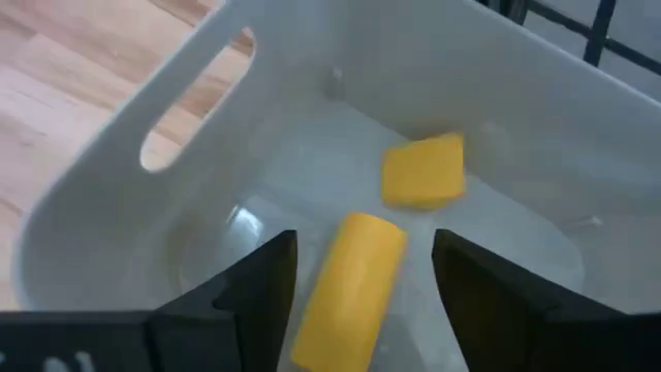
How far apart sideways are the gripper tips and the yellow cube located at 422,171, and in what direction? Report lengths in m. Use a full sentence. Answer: Measured sideways from the fingers, the position of the yellow cube located at 422,171 is 0.031 m right.
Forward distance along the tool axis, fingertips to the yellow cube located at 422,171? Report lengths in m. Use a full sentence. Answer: Only counting the approach direction, the yellow cube located at 422,171 is forward of the fingertip plane by 0.053 m.
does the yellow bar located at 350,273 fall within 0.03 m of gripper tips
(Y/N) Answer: Y
